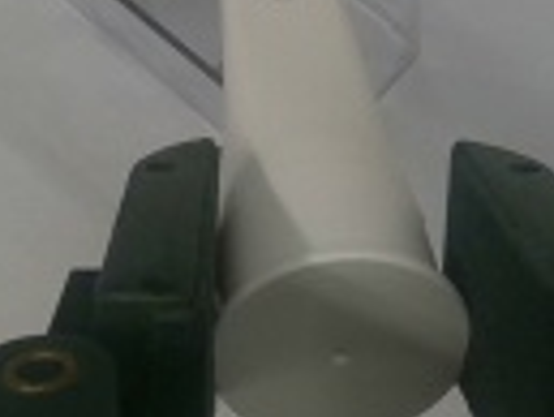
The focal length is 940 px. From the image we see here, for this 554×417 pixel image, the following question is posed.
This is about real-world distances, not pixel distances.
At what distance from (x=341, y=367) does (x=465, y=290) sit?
0.014 metres

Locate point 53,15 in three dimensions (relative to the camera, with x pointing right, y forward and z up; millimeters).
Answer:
(-72, 293, 62)

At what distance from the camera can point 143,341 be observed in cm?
7.3

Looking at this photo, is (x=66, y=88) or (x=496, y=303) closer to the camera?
(x=496, y=303)

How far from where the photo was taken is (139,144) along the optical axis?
0.920ft

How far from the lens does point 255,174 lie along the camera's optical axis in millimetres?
104

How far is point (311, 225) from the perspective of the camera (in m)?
0.091

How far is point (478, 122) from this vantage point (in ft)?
0.884

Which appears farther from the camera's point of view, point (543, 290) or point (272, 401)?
point (272, 401)

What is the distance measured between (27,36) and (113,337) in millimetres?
239

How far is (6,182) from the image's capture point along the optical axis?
28.3cm

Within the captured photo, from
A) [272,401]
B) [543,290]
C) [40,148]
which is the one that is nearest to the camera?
[543,290]

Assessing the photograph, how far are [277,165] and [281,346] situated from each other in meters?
0.021

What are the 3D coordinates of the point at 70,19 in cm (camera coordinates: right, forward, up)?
(-6.6, 29.2, 6.0)

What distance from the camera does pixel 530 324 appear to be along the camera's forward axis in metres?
0.078

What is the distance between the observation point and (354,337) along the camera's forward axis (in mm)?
92

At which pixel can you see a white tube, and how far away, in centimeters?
[311, 169], 9.9 centimeters

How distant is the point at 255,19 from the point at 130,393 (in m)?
0.090
